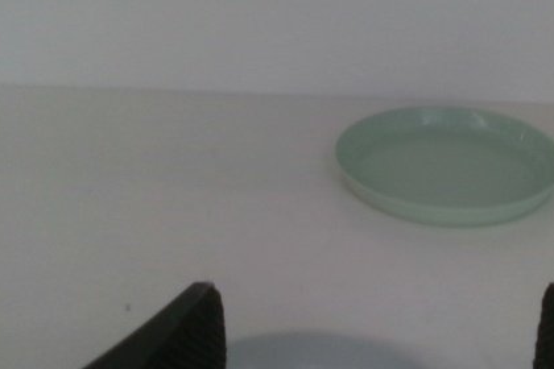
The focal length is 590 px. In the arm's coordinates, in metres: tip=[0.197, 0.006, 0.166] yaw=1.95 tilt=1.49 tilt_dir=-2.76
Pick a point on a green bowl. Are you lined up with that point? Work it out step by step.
Green bowl: at (450, 165)
Spot straight below the gripper: below the picture
Error right in the picture: about 0.073 m
Error up in the picture: about 0.365 m
Picture right, in the arm's axes = (cos(yaw), sin(yaw)) = (cos(1.95), sin(1.95)) = (-0.370, 0.929)
Picture up, in the arm's axes = (-sin(yaw), cos(yaw)) = (-0.929, -0.370)
Move = error right * picture right + error up * picture up = 0.073 * (-0.370, 0.929) + 0.365 * (-0.929, -0.370) = (-0.366, -0.067) m
Target = tip + move = (0.197, 0.006) + (-0.366, -0.067) = (-0.169, -0.061) m
Distance to move = sqrt((-0.366)^2 + (-0.067)^2) = 0.372 m
Lined up (within 0.02 m)? 0.372 >= 0.02, so no
